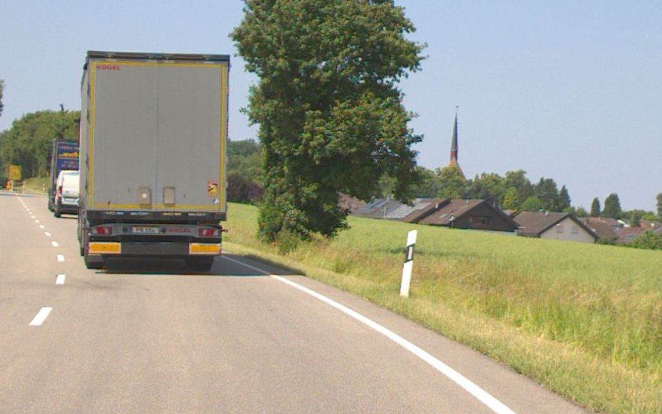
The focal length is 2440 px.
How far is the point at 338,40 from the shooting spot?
254 ft

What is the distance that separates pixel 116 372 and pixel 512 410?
176 inches

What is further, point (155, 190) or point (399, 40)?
point (399, 40)

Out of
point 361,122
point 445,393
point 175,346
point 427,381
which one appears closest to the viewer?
point 445,393

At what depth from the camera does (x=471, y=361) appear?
870 inches

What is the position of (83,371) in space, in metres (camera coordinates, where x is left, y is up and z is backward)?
(2.08, -1.37, -20.46)

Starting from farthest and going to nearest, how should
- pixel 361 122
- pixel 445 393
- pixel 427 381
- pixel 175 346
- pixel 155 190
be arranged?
pixel 361 122 → pixel 155 190 → pixel 175 346 → pixel 427 381 → pixel 445 393

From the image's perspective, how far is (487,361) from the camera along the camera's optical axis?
22.1m

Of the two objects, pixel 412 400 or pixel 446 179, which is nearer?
pixel 412 400

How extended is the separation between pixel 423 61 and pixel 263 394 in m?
60.2

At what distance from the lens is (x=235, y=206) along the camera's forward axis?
1699 inches

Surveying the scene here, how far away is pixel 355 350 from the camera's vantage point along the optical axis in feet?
77.8

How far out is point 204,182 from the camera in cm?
4307

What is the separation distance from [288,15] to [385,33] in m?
3.32

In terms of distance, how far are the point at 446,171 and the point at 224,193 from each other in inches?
1446

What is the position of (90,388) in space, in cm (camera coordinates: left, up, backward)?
(185, -138, -1878)

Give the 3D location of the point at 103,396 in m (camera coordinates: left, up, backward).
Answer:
(1.67, -1.39, -17.98)

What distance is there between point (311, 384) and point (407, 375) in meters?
1.23

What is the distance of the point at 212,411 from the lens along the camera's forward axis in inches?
668

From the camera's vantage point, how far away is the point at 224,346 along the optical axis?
23998 millimetres

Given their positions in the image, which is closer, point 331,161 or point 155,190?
point 155,190

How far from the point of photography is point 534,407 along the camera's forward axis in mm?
17333

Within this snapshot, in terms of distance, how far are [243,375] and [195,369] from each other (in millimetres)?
898
